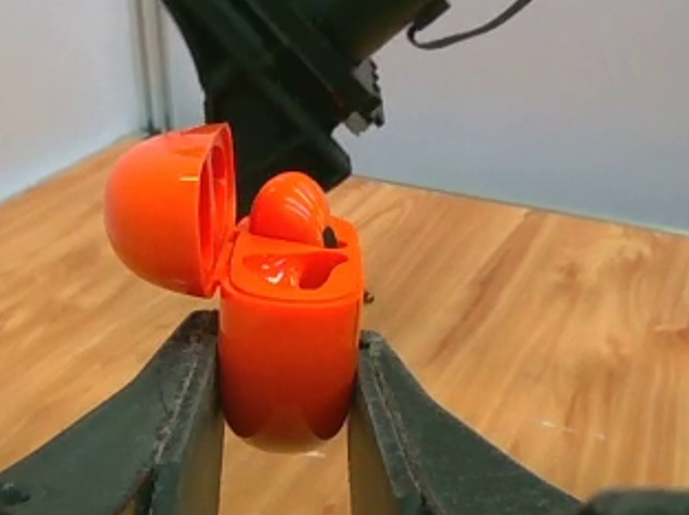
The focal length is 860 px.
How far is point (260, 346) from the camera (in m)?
0.12
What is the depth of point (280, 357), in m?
0.12
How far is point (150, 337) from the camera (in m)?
0.59
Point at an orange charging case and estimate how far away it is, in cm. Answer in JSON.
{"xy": [289, 285], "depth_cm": 12.1}
